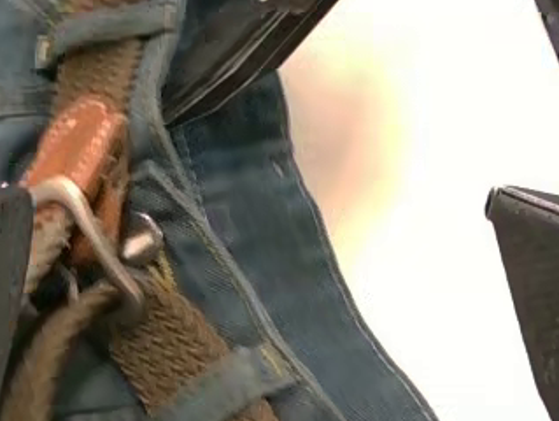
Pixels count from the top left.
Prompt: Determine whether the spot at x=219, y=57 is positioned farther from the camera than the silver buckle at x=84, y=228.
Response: Yep

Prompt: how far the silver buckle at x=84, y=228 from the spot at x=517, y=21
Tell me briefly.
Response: Close to 26.4 cm.

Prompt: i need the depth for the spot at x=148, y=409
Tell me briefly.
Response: Around 17.3 cm.

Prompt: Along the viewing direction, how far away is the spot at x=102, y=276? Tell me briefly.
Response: 17.6 cm or so.

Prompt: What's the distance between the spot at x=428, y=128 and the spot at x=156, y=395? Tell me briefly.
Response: Around 17.5 cm, point to point.

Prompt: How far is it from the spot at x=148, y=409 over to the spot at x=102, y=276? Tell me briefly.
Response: Just about 3.6 cm.

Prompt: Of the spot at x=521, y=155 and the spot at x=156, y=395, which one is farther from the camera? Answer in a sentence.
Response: The spot at x=521, y=155 is further away.

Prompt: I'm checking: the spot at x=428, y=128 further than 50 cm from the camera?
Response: Nope

